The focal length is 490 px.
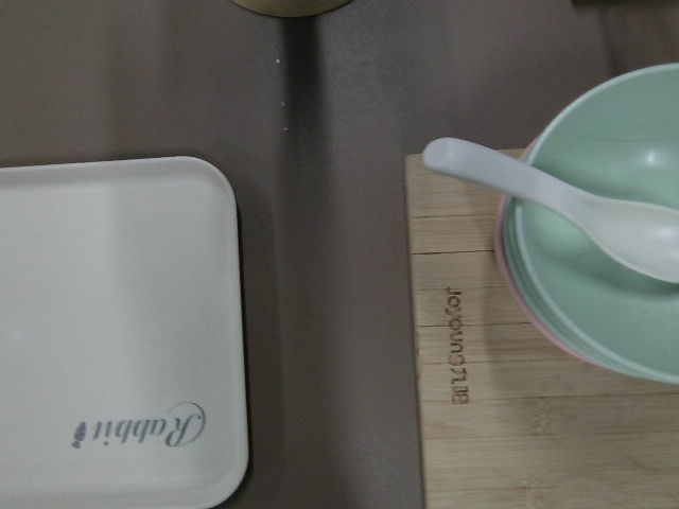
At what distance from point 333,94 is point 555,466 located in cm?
26.6

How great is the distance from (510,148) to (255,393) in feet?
0.74

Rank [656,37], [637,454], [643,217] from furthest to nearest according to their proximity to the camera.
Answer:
[656,37] → [637,454] → [643,217]

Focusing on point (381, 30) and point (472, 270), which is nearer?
point (472, 270)

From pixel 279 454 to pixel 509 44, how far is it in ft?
1.00

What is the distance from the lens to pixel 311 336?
31.3 cm

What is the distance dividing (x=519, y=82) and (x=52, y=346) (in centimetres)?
35.0

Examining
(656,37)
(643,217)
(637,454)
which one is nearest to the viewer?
(643,217)

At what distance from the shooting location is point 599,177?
0.25m

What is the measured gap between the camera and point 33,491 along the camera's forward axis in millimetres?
310

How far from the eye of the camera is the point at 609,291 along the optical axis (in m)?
0.24

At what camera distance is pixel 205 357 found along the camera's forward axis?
0.31 metres

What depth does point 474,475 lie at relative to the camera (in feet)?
0.95

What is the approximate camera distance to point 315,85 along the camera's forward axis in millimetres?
324

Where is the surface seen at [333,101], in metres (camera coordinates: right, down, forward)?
(-0.004, -0.100, 0.323)

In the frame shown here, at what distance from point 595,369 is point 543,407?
3.9 cm

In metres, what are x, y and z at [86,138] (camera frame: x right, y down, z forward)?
(-0.169, -0.077, 0.327)

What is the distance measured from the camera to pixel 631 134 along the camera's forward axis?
0.782 feet

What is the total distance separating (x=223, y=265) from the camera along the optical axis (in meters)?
0.32

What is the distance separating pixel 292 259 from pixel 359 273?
44mm

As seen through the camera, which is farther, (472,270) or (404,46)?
(404,46)

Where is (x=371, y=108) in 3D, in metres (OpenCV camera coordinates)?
(0.021, -0.095, 0.322)

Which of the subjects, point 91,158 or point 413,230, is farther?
point 91,158
